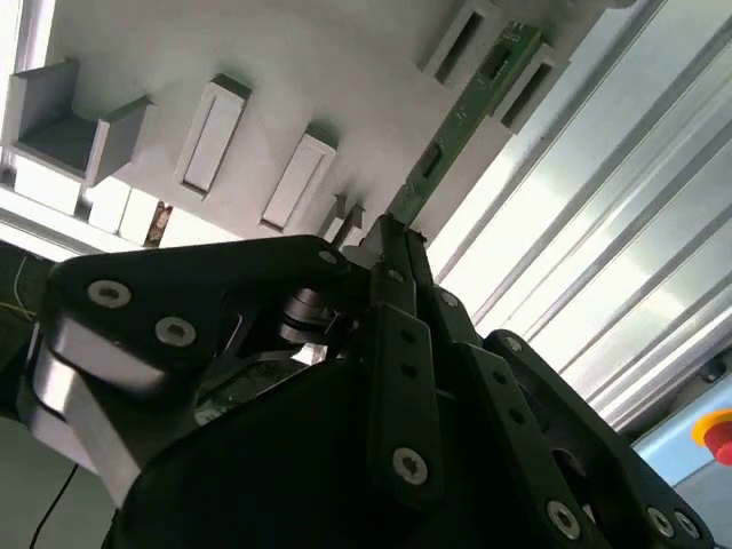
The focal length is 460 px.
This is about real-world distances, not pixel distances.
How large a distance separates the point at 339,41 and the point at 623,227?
188mm

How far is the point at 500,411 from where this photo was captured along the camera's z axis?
0.277ft

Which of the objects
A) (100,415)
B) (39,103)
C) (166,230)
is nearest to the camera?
(100,415)

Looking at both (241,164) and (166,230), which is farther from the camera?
(166,230)

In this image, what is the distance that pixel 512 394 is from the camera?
0.09 m

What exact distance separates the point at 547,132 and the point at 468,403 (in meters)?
0.18

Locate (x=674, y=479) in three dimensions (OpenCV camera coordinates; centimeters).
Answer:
(23.0, 15.5, 33.3)

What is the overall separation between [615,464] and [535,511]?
0.04 m

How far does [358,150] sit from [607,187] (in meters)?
0.14

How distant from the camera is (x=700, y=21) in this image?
0.670ft

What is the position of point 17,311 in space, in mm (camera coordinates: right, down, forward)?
(-999, 117, 1291)

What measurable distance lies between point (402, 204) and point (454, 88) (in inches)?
2.90

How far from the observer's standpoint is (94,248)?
268 millimetres

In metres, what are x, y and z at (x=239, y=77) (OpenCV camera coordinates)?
(-0.058, -0.090, 0.209)

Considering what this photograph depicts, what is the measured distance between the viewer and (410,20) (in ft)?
0.65

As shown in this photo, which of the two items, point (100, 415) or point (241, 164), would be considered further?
point (241, 164)

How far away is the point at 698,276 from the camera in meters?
0.28

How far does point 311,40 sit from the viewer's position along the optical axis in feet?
0.66

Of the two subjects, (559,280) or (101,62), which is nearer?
(101,62)

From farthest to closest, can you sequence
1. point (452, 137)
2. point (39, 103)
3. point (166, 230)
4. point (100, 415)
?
point (166, 230) → point (39, 103) → point (452, 137) → point (100, 415)

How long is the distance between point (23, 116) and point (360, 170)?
0.485 ft

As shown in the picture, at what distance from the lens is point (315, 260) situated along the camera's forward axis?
0.377 feet

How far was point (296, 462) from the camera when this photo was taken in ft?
0.22
